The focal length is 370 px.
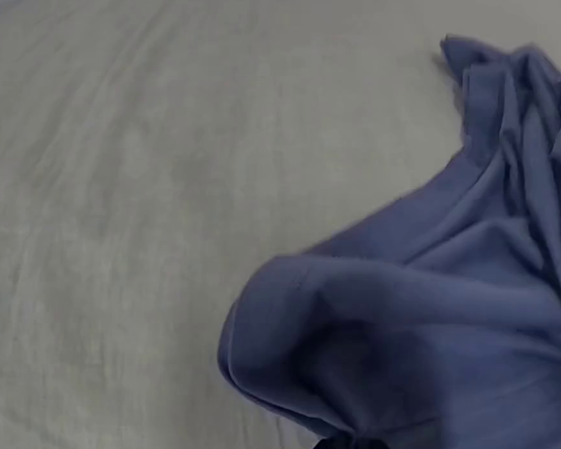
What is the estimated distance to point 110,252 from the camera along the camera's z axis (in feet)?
0.562

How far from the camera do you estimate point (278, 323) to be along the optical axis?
0.138m

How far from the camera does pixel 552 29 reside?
30.4 cm

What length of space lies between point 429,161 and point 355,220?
6.0 centimetres

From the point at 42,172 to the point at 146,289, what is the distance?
134 mm

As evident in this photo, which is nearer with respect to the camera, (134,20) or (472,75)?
(472,75)

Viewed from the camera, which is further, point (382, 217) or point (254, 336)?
point (382, 217)

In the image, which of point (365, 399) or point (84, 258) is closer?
point (365, 399)

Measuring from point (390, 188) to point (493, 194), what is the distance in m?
0.055

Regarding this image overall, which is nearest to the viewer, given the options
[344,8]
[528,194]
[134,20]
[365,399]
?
[365,399]

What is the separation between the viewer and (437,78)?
235 millimetres

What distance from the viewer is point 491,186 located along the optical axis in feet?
0.552

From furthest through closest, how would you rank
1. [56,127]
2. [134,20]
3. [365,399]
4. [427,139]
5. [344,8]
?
[134,20] > [344,8] > [56,127] > [427,139] > [365,399]

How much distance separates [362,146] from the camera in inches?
7.74

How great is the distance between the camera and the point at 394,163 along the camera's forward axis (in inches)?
7.37

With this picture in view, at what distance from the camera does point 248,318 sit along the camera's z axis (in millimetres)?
140

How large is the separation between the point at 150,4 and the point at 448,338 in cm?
46.2

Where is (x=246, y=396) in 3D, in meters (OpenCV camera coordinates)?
(-0.015, 0.064, 0.128)

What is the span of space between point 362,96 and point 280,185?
3.51 inches

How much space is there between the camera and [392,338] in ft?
0.442

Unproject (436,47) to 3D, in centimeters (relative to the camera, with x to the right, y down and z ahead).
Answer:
(11.9, -15.0, 26.2)

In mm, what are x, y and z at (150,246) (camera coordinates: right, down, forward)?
(-63, 9, 171)

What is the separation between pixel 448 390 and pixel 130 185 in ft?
0.618
